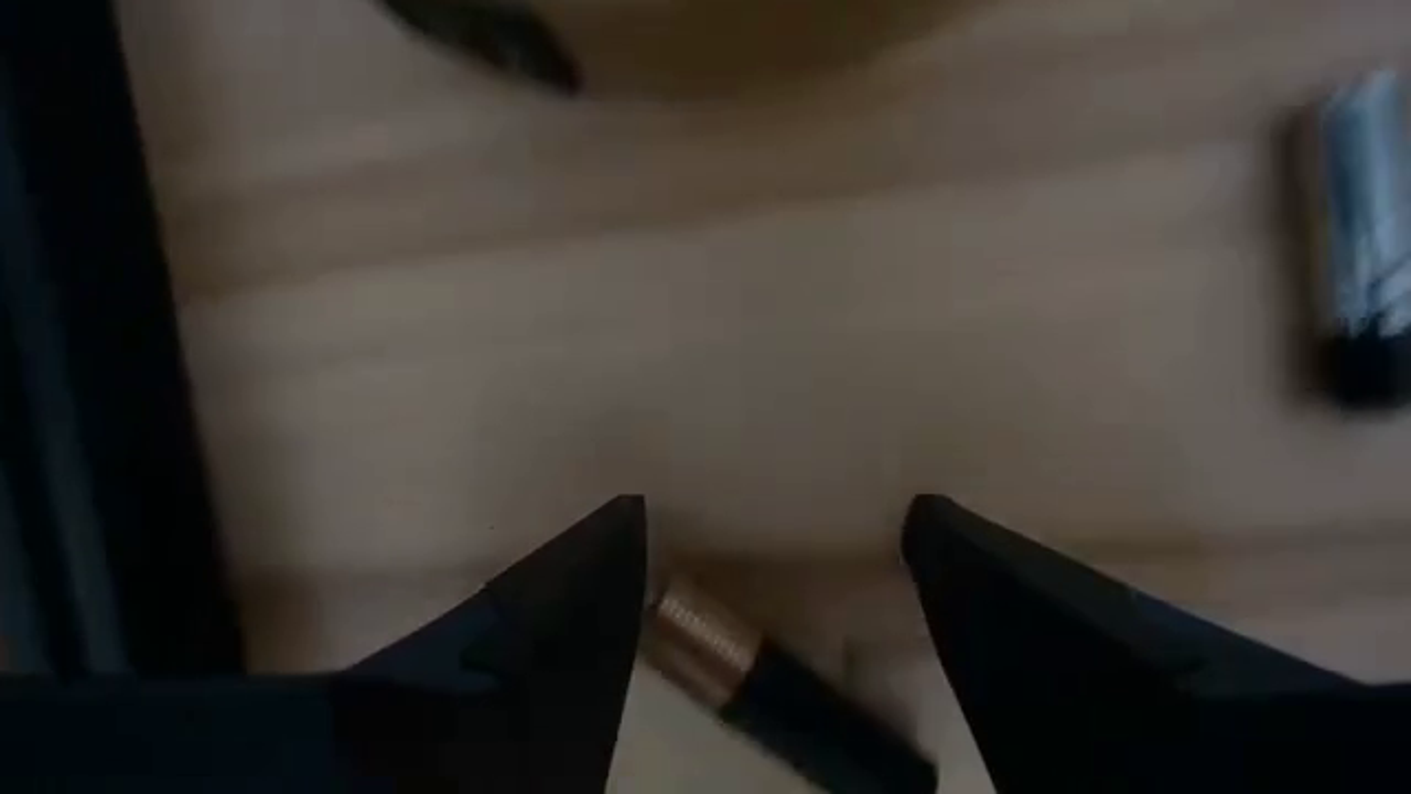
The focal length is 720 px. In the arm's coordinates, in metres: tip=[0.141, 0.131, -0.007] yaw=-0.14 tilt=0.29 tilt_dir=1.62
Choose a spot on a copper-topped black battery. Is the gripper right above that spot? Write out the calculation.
Copper-topped black battery: pixel (750, 684)
Where the gripper would land: (775, 523)
Error right in the image ~ -0.004 m
Error up in the image ~ -0.022 m
Image right, in the arm's axes = (cos(yaw), sin(yaw)) = (cos(-0.14), sin(-0.14)) = (0.990, -0.140)
Image up, in the arm's axes = (-sin(yaw), cos(yaw)) = (0.140, 0.990)
Move = error right * image right + error up * image up = -0.004 * (0.990, -0.140) + (-0.022) * (0.140, 0.990) = (-0.007, -0.021) m
New position = tip + move = (0.141, 0.131) + (-0.007, -0.021) = (0.134, 0.110) m
Length of the move = sqrt((-0.007)**2 + (-0.021)**2) = 0.022 m
Lined up (within 0.02 m)? 0.022 >= 0.02, so no
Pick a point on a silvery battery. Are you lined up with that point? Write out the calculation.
Silvery battery: pixel (1356, 243)
Where the gripper would land: (775, 523)
Error right in the image ~ 0.080 m
Error up in the image ~ 0.043 m
Image right, in the arm's axes = (cos(yaw), sin(yaw)) = (cos(-0.14), sin(-0.14)) = (0.990, -0.140)
Image up, in the arm's axes = (-sin(yaw), cos(yaw)) = (0.140, 0.990)
Move = error right * image right + error up * image up = 0.080 * (0.990, -0.140) + 0.043 * (0.140, 0.990) = (0.085, 0.031) m
New position = tip + move = (0.141, 0.131) + (0.085, 0.031) = (0.226, 0.162) m
Length of the move = sqrt(0.085**2 + 0.031**2) = 0.090 m
Lined up (within 0.02 m)? 0.090 >= 0.02, so no
